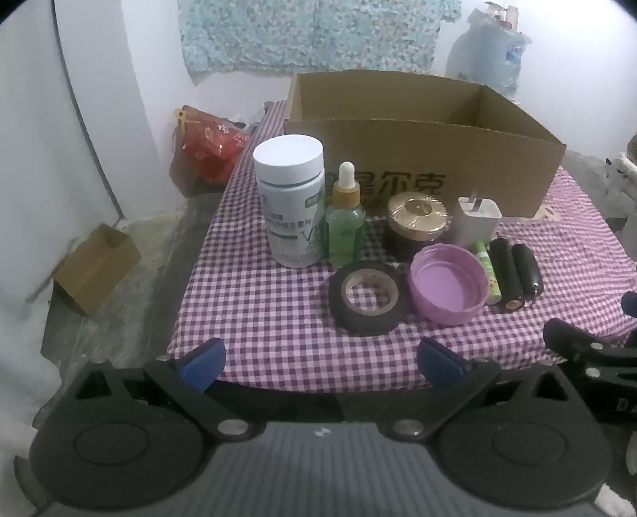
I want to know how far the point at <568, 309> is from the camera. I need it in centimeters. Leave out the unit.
24.2

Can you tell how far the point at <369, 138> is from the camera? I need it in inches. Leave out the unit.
10.5

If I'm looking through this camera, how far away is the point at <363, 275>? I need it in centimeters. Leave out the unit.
27.3

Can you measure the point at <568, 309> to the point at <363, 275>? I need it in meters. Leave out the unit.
0.236

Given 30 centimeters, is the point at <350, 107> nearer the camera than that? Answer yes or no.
No.

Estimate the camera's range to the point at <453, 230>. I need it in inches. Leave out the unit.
11.2

